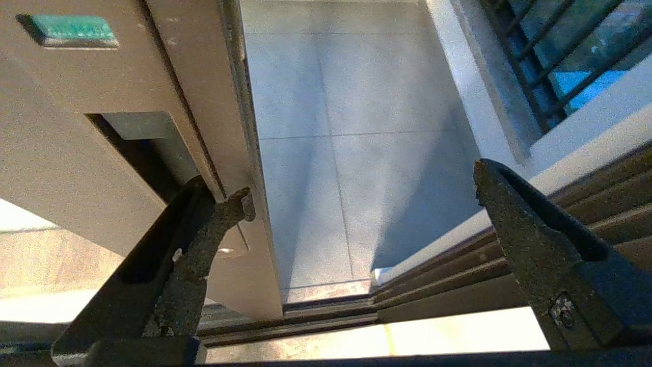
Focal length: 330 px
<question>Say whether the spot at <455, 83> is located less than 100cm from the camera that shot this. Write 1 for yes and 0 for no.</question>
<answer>0</answer>
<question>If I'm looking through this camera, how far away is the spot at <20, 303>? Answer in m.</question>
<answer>1.047m</answer>
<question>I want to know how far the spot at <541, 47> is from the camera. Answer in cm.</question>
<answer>114.0cm</answer>
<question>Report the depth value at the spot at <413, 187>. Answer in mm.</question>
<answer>1362mm</answer>
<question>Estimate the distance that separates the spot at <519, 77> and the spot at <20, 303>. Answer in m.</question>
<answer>1.897m</answer>
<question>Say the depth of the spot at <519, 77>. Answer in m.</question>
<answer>1.212m</answer>
